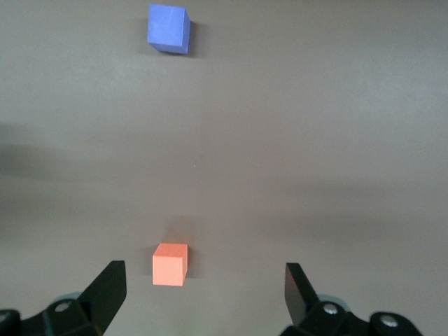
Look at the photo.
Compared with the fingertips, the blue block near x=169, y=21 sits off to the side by 8.0 cm to the left.
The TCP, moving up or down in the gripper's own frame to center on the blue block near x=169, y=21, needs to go 26.9 cm up.
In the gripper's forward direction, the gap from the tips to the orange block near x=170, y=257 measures 35.4 cm.
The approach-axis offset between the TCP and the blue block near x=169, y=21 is 31.4 cm.
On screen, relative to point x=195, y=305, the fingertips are higher.
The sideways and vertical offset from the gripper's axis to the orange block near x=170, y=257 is 9.5 cm to the left and 15.6 cm down.
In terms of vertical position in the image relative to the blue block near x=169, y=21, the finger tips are further down.
